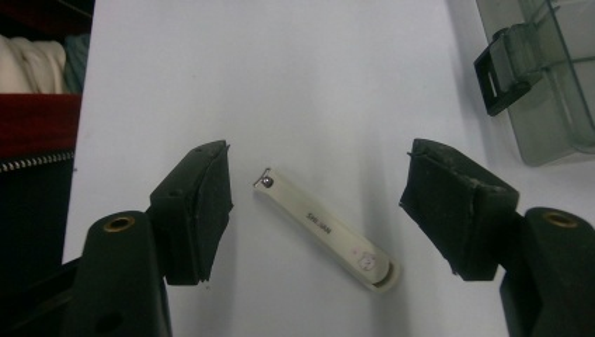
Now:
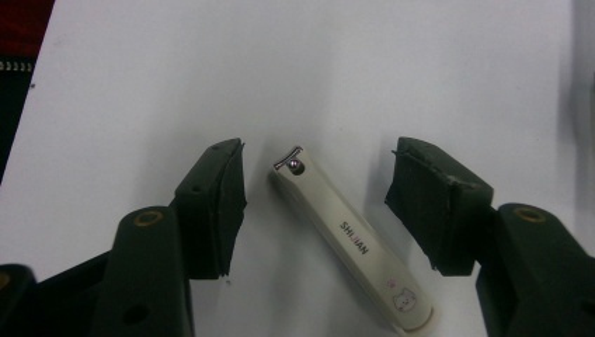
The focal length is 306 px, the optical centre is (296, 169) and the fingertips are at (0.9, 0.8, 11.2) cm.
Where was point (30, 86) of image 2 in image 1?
[73, 170]
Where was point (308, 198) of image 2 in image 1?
[280, 201]
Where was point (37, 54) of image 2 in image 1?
[74, 143]
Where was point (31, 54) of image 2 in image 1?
[69, 144]
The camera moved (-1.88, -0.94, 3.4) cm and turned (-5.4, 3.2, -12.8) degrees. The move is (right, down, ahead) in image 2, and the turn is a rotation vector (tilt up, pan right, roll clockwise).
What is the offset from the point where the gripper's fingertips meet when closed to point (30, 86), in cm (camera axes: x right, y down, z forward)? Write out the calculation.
In image 1: (73, 170)
Lens distortion: small
Corrected for the turn = (73, 170) rotated by (5.4, -3.2, 12.8) degrees = (52, 86)
Parallax in x = 52 - 30 = 22 px
Pixels from centre = 52 - 296 = -244 px
Depth = (focal length * move right - pixels from centre * move ahead) / parallax = (306 * (-1.88) - (-244) * 3.4) / 22 = (-575.28 - (-829.6)) / 22 = 254.32 / 22 = 11.6 cm
Right of the camera = (x - centre x) * depth / focal length = (30 - 296) * 11.6 / 306 = -10.1 cm
Down from the camera = (y - centre y) * depth / focal length = (86 - 169) * 11.6 / 306 = -3.1 cm
Offset = (right, down, depth) - fingertips = (-10.1, -3.1, 11.6) - (0.9, 0.8, 11.2) = (-11.0, -3.9, 0.4) cm
Between the fingers? no
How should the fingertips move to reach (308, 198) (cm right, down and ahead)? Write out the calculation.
In image 1: (280, 201)
Lens distortion: small
Corrected for the turn = (280, 201) rotated by (5.4, -3.2, 12.8) degrees = (260, 166)
Parallax in x = 260 - 308 = -48 px
Pixels from centre = 260 - 296 = -36 px
Depth = (focal length * move right - pixels from centre * move ahead) / parallax = (306 * (-1.88) - (-36) * 3.4) / (-48) = (-575.28 - (-122.4)) / (-48) = -452.88 / (-48) = 9.4 cm
Right of the camera = (x - centre x) * depth / focal length = (308 - 296) * 9.4 / 306 = 0.4 cm
Down from the camera = (y - centre y) * depth / focal length = (198 - 169) * 9.4 / 306 = 0.9 cm
Offset = (right, down, depth) - fingertips = (0.4, 0.9, 9.4) - (0.9, 0.8, 11.2) = (-0.5, 0.1, -1.8) cm
Between the fingers? yes
